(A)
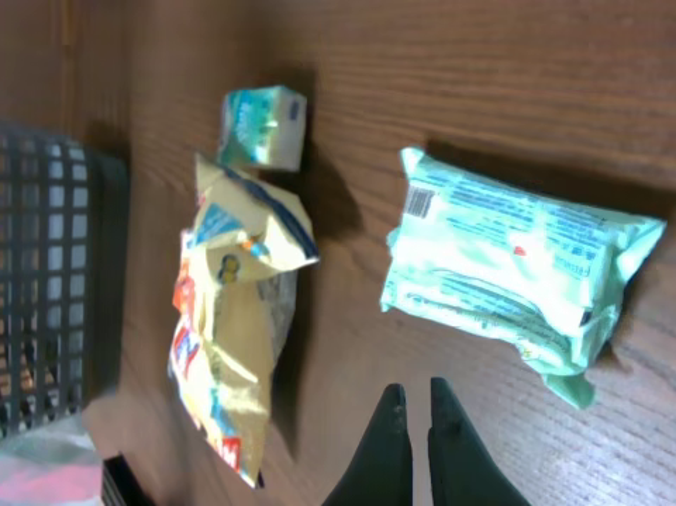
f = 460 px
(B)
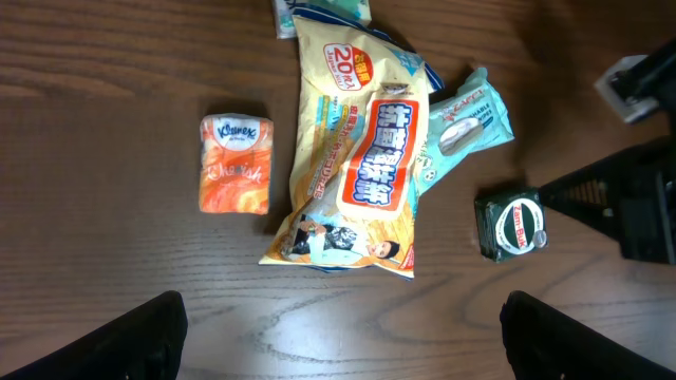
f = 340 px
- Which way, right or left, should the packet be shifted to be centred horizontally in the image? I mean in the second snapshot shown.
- Right
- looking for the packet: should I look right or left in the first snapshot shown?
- Right
